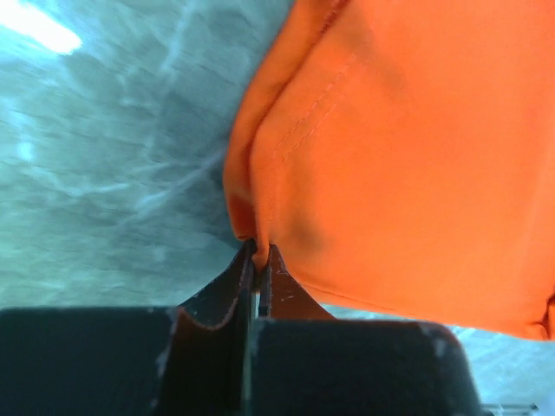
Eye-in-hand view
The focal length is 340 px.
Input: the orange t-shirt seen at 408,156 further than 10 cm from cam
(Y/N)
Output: Y
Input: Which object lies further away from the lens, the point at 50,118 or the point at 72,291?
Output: The point at 72,291
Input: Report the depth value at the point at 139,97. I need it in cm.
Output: 10.1 cm
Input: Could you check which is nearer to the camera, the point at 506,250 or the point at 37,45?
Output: The point at 37,45
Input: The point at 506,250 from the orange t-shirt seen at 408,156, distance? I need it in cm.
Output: 12.0 cm
